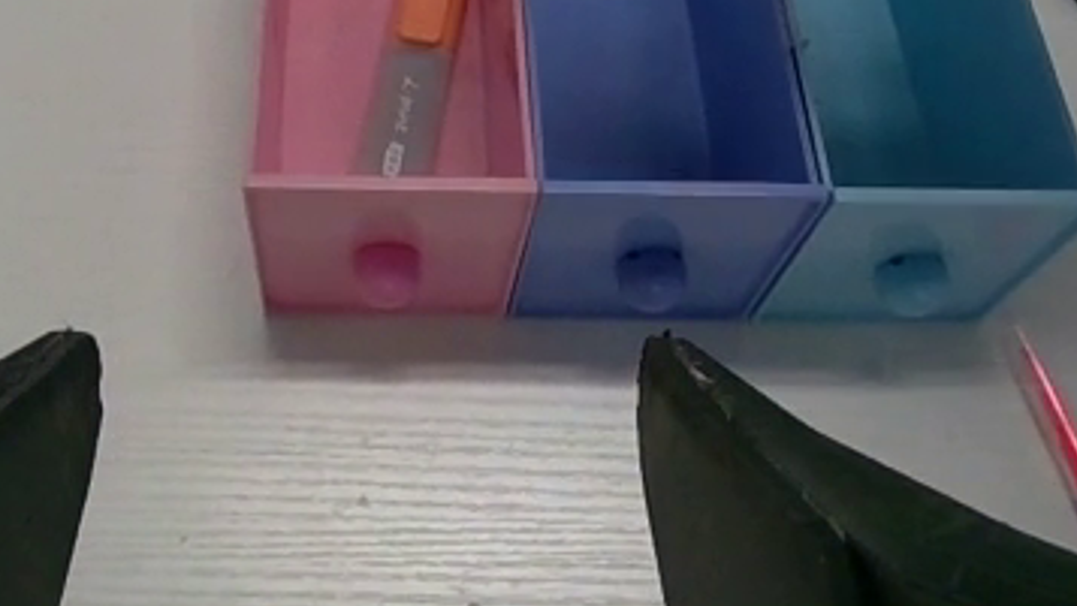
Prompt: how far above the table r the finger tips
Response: 18.8cm

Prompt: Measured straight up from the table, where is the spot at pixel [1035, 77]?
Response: 6.5cm

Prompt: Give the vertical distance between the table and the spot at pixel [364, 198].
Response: 6.8cm

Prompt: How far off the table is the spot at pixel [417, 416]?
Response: 0.0cm

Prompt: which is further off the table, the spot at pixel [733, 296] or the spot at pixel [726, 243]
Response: the spot at pixel [726, 243]

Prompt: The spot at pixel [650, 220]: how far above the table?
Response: 6.0cm

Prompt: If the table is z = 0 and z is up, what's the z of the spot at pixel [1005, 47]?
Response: 5.7cm

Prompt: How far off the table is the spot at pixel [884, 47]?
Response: 0.0cm

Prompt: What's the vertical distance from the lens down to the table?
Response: 32.6cm

